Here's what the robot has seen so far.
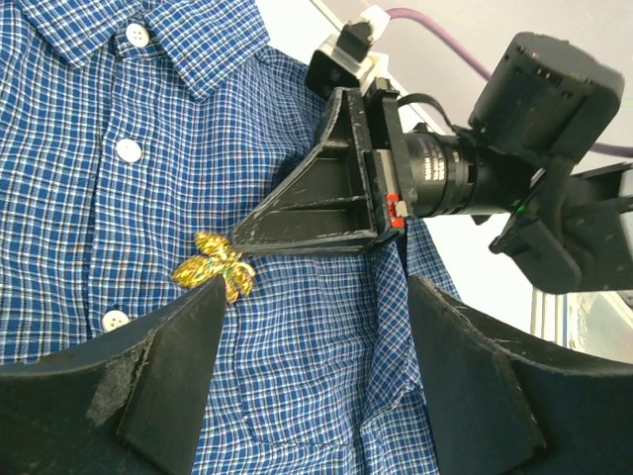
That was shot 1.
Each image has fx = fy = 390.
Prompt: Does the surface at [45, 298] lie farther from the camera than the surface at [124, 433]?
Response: Yes

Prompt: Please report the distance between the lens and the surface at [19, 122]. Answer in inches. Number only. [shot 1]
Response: 7.5

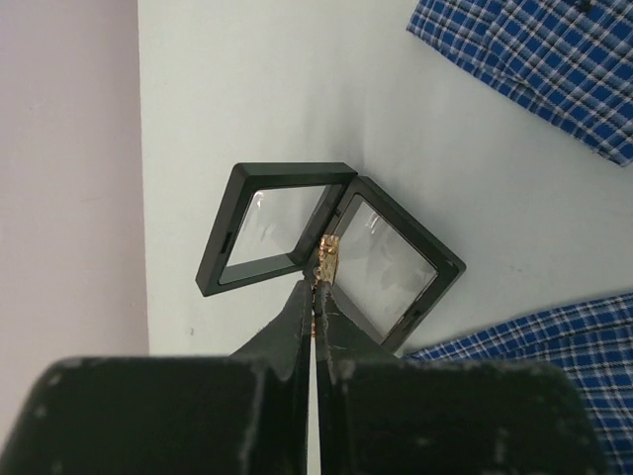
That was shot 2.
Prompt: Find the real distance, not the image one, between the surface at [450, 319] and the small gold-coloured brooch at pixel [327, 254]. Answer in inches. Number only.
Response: 2.8

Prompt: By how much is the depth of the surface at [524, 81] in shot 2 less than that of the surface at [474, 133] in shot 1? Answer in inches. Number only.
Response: 4.8

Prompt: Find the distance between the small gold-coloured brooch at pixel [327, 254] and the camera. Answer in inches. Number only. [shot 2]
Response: 6.4

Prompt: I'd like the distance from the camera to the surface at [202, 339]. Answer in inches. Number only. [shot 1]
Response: 4.7

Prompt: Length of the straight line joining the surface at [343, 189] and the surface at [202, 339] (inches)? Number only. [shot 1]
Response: 5.9

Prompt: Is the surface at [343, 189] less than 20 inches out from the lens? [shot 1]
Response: Yes

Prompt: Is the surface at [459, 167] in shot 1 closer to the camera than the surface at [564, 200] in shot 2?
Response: No

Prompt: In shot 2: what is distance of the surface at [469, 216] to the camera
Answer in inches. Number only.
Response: 6.8

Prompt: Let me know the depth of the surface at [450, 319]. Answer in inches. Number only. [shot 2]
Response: 7.3

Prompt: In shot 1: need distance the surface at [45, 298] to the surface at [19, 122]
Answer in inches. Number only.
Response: 3.5

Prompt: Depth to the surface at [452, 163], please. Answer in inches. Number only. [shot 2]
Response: 6.9

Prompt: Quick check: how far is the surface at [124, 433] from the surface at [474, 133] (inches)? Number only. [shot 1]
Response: 10.0

